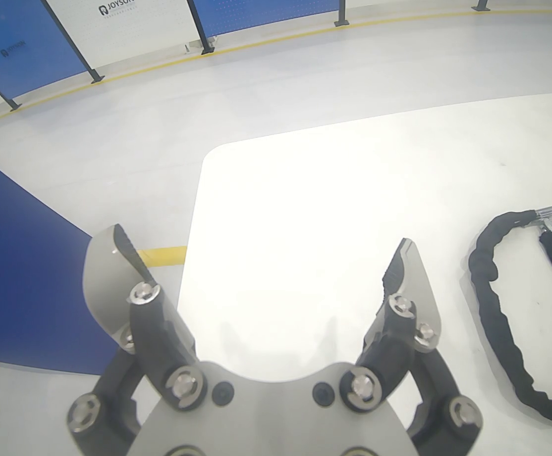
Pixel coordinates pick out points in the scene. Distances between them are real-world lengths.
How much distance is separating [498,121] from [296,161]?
1.281 ft

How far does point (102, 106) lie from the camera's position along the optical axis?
7.749 ft

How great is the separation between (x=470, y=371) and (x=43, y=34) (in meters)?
4.25

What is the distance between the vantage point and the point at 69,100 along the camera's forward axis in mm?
2696

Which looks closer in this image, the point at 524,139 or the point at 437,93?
the point at 524,139

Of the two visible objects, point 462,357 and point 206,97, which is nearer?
point 462,357

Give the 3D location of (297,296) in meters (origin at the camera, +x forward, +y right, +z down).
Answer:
(0.300, 0.027, 0.087)

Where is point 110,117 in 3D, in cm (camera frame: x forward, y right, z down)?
(218.1, -157.8, -104.6)

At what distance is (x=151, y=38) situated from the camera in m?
2.59

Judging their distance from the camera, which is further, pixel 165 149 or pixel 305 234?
pixel 165 149

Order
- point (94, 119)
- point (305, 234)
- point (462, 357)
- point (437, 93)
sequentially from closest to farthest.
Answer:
point (462, 357)
point (305, 234)
point (437, 93)
point (94, 119)

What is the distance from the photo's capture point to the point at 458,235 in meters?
0.31

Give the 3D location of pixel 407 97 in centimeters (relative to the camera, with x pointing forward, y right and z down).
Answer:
(159.8, 90.9, -90.7)

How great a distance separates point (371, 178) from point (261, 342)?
0.30 meters

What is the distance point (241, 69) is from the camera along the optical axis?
2.25 m

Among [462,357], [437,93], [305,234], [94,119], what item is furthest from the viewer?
[94,119]

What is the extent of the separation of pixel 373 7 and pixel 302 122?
201.6 cm

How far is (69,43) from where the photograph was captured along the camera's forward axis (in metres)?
2.52

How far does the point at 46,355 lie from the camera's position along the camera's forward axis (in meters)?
0.59

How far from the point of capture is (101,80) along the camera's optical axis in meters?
2.85

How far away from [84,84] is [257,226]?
13.173 feet

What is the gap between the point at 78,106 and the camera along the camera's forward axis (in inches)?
99.54

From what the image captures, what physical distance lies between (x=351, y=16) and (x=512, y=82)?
6.005ft
